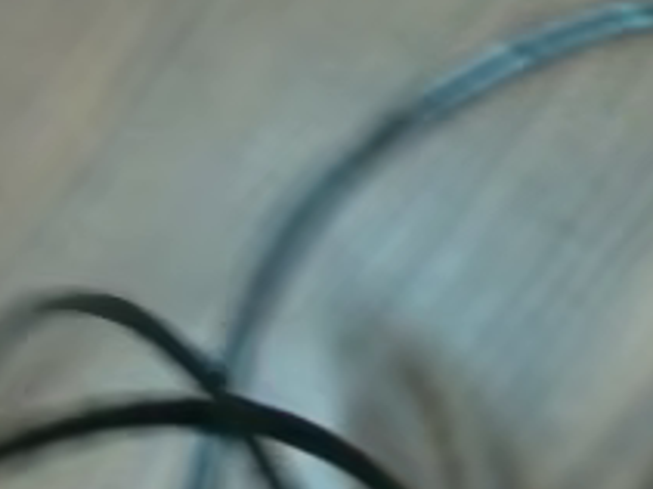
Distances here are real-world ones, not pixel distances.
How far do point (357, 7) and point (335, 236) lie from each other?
1.81 inches

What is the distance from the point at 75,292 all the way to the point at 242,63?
2.34 inches

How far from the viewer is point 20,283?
0.722ft

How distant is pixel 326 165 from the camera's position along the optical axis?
0.662ft

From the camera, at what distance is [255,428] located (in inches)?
7.97

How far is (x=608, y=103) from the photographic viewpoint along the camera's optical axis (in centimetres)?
18.6

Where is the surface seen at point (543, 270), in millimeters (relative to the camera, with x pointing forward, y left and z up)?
(188, -41, -5)

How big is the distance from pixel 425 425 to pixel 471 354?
0.02 metres

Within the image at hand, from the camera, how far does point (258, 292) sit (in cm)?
20.4

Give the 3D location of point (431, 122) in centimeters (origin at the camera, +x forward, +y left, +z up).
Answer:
(19.6, -2.1, 2.4)

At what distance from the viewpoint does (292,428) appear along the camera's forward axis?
0.20 meters

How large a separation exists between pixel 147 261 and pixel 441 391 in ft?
0.22

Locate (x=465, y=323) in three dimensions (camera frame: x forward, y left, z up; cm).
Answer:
(19.1, -2.7, -1.5)

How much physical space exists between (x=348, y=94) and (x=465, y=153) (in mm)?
27

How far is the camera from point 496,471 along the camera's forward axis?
0.19m

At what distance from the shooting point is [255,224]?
205mm

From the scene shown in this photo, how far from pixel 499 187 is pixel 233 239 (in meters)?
0.06

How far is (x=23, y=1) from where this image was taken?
224mm
